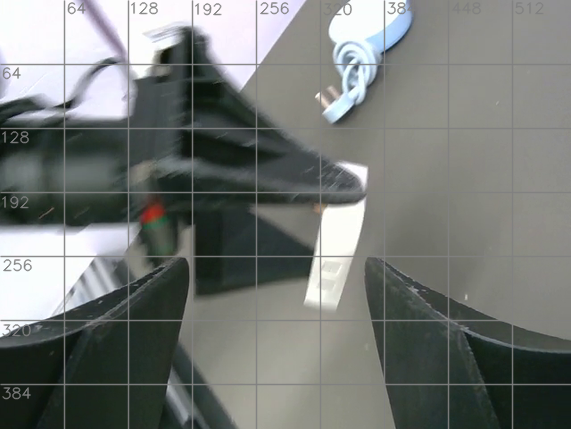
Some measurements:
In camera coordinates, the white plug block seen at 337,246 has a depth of 15.5 cm.
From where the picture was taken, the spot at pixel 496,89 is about 34.0 cm away.
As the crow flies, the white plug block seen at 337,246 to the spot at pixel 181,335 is 34.1 cm.
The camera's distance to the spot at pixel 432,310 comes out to 9.0 cm.
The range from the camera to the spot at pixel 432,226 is 31.9 cm.
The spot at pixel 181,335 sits 43.0 cm from the camera.
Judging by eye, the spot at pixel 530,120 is 31.0 cm from the camera.
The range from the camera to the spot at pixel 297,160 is 15.1 cm.
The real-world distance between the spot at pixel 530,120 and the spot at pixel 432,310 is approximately 30.6 cm.
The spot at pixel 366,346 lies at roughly 30.6 cm from the camera.
